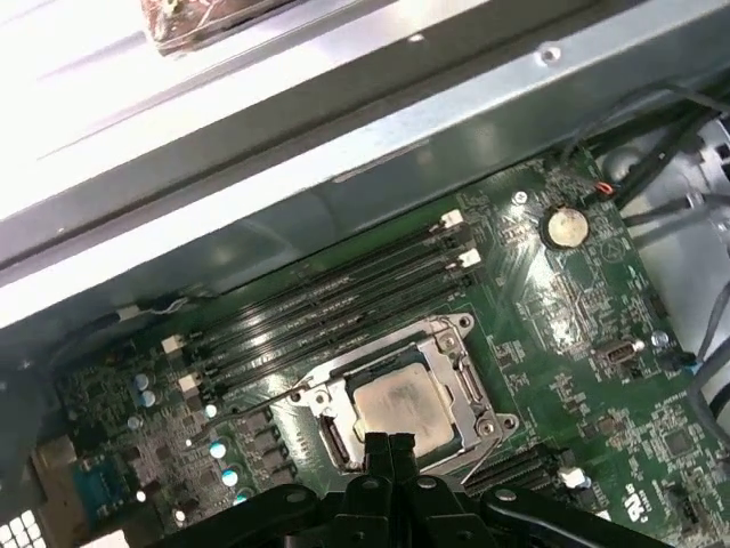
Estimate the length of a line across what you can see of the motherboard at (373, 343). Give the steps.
Actual size ~ 28.1 cm
Opposite edges: (132, 337), (681, 351)
Size in pixels = sqrt((681 - 132)**2 + (351 - 337)**2) = 549 px
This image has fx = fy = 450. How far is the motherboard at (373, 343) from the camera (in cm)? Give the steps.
Depth = focal length * actual size / size in pixels = 450 * 28.1 / 549 = 23.0 cm
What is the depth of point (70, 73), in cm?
26.4
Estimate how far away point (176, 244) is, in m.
0.08
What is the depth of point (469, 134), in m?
0.14
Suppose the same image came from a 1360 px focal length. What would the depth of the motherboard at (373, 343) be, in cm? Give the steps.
Depth = focal length * actual size / size in pixels = 1360 * 28.1 / 549 = 69.6 cm
